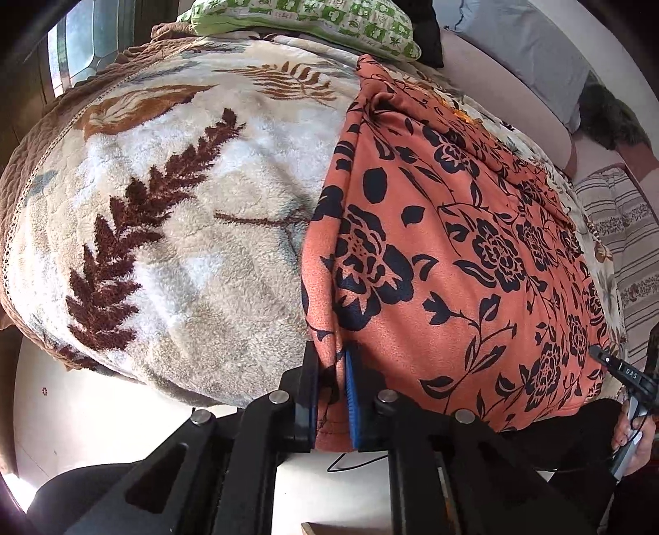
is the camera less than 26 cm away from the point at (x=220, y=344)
yep
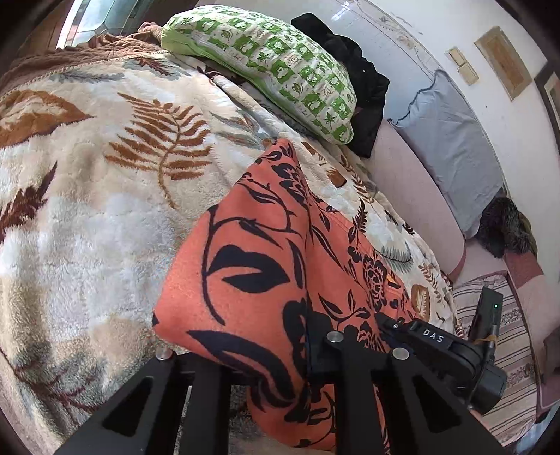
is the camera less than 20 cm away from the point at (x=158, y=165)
yep
